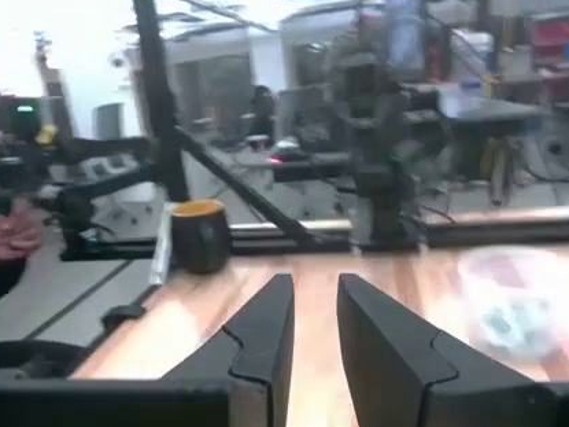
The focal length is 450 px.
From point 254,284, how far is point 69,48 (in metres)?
3.816

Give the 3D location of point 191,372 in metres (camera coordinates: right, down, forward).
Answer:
(-0.013, 0.022, 0.061)

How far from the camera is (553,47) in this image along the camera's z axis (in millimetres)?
3224

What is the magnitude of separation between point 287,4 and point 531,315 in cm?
319.0

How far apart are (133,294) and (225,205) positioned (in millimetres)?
220

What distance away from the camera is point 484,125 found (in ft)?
3.831

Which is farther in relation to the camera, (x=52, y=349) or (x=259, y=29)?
(x=259, y=29)

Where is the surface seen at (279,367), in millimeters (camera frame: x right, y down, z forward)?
(-1, 23, 68)

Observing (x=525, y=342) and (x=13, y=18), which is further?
(x=13, y=18)

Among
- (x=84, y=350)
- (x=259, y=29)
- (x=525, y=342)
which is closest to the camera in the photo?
(x=525, y=342)

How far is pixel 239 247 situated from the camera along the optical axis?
2.595 feet

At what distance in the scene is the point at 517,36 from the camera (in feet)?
10.288

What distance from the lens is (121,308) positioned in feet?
2.075

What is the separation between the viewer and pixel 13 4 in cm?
362.2

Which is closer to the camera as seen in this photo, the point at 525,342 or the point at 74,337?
the point at 525,342

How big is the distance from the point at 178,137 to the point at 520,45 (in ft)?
10.325

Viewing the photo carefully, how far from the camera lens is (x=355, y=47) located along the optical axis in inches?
23.41

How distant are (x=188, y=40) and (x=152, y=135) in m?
2.853

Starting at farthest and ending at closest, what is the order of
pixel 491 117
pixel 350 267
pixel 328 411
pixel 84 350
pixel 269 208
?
1. pixel 491 117
2. pixel 269 208
3. pixel 350 267
4. pixel 84 350
5. pixel 328 411

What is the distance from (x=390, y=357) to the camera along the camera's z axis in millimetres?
74

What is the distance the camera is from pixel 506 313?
1.473 feet

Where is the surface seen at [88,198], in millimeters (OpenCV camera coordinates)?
(-388, -30, 886)

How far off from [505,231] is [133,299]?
0.579 meters
